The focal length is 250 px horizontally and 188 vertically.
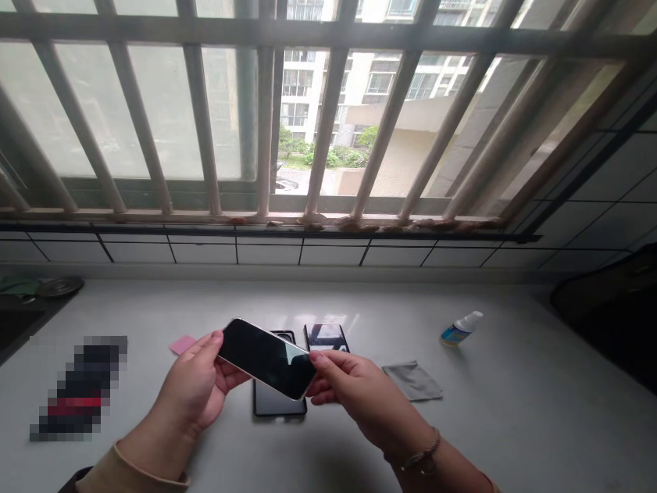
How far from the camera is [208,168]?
426 mm

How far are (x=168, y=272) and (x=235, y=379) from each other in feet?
1.238

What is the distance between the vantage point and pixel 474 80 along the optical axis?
443 mm

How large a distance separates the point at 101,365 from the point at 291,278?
0.430m

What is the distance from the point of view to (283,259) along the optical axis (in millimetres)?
1080

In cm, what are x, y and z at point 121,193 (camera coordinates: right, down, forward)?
(-41.7, -14.7, 43.1)

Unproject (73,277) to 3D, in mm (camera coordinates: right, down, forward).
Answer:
(-623, 102, 484)

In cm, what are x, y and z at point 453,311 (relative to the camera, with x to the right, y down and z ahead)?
(27.0, 19.8, 64.2)

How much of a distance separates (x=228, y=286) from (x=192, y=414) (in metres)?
0.368

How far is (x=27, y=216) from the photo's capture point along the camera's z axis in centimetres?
39.1

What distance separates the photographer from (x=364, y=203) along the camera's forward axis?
0.549 metres

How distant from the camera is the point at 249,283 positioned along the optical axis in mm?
579

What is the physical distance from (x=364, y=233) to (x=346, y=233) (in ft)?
0.132

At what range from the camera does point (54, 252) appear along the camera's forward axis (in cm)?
59.5

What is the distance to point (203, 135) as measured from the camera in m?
0.389

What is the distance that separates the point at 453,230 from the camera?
0.639m
